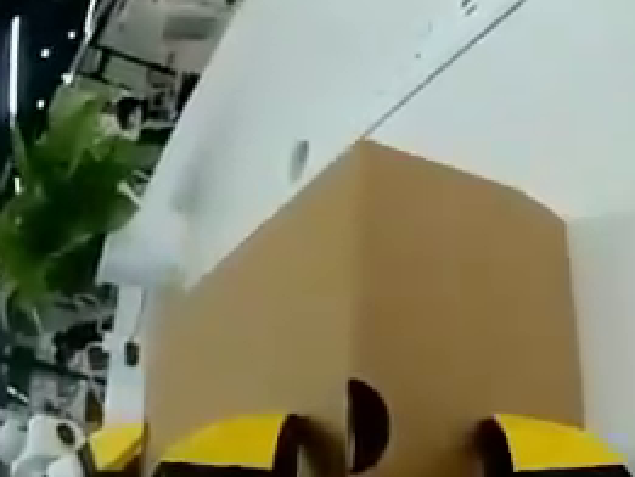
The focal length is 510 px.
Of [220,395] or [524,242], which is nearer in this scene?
[524,242]

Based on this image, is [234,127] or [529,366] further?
[234,127]

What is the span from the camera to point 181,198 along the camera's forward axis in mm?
950

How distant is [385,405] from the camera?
11.1 centimetres

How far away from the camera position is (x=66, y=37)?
538.8 centimetres

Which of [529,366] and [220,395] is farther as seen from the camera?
[220,395]

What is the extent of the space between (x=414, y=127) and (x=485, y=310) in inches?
6.80

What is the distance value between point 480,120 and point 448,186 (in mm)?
107

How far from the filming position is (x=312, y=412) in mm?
122

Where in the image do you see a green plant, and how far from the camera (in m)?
(57,205), 0.673 m

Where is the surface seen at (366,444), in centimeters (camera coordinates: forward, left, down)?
(10.6, -1.0, 4.5)

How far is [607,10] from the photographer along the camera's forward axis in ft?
0.555

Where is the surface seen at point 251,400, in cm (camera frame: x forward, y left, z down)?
(15.8, 2.2, 5.2)

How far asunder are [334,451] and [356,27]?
365 millimetres

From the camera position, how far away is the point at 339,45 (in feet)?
1.377

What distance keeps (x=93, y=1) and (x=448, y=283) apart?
21.283 ft

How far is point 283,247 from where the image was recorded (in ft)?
0.544

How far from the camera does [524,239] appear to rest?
0.154 metres

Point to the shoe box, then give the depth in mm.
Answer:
(397, 327), 120 mm
